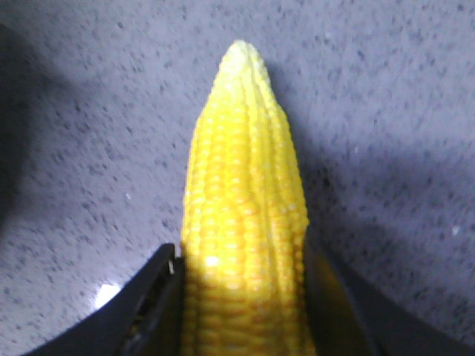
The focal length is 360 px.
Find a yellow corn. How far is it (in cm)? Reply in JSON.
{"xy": [245, 222], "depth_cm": 10.2}
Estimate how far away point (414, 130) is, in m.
0.16
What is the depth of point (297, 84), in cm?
17.9
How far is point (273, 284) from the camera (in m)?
0.10
